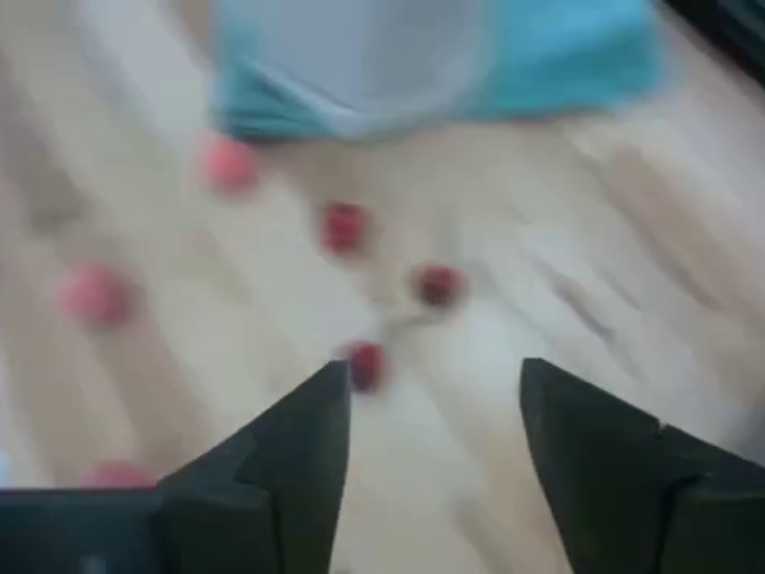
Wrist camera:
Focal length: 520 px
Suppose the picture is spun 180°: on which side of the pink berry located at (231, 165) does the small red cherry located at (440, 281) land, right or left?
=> left
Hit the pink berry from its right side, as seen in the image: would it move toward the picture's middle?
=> no
